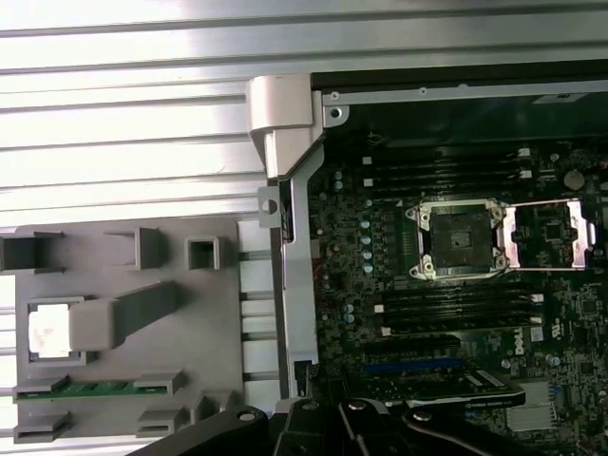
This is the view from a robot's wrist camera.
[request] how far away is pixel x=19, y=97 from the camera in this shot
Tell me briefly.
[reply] The camera sees pixel x=19, y=97 at a depth of 378 mm.
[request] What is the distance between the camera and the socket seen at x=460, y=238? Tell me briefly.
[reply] From the viewpoint of this photo, the socket seen at x=460, y=238 is 356 mm away.
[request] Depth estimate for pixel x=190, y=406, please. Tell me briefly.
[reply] In camera coordinates, pixel x=190, y=406 has a depth of 364 mm.
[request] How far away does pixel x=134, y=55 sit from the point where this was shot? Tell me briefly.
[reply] Pixel x=134, y=55 is at a depth of 380 mm.
